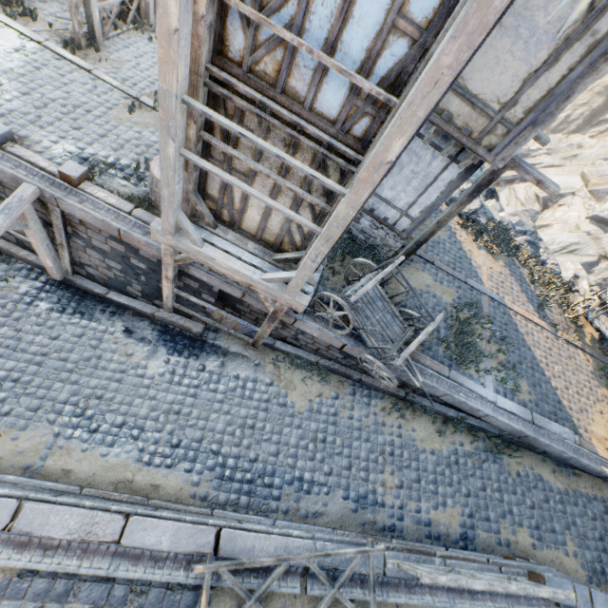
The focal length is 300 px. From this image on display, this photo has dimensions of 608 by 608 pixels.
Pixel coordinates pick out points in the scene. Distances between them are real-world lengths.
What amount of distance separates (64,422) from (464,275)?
12828 millimetres

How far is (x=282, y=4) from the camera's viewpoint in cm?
360

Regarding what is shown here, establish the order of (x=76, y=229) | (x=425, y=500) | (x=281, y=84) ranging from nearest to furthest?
(x=281, y=84)
(x=76, y=229)
(x=425, y=500)

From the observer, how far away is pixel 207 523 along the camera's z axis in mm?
5016

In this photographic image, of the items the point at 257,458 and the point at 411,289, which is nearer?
the point at 411,289

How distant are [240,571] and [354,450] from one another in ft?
14.0

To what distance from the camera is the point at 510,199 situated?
33906mm

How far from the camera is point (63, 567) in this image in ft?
13.8

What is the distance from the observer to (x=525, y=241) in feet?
44.4

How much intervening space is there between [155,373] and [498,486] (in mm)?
10255

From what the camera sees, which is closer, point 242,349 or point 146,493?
point 146,493

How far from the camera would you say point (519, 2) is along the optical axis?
15.0 ft

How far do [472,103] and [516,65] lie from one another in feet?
2.45

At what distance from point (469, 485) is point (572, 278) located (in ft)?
34.6

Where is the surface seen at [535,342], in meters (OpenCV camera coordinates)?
(8.17, 1.36, 10.74)

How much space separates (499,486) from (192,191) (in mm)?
11125

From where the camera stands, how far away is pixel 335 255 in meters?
8.89

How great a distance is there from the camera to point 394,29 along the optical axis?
3.47 m

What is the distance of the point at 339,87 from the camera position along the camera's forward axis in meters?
4.08

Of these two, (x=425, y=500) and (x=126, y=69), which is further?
(x=126, y=69)

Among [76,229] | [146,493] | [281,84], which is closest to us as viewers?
[281,84]

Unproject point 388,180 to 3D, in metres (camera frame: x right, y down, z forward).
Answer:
(2.20, -3.22, 7.97)

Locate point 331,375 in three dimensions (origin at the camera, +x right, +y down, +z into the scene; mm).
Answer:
(838, 2221, 9414)
